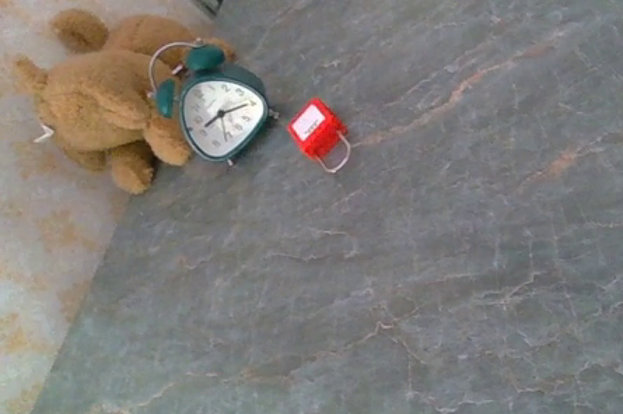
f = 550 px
Between the teddy bear and the red safety padlock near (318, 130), which has the smaller pixel column number, counting from the image's left edge: the teddy bear or the red safety padlock? Return JSON. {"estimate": "the teddy bear"}
If a robot sorting these two by position mixed up its rule and ordered them left-to-right instead of right-to-left, which comes first, the alarm clock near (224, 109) or the red safety padlock? Return JSON. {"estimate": "the alarm clock"}
If this photo were printed on thin paper and held up to a light, would the teddy bear look to the right or left of the alarm clock when seen from the back? Return JSON. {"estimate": "right"}
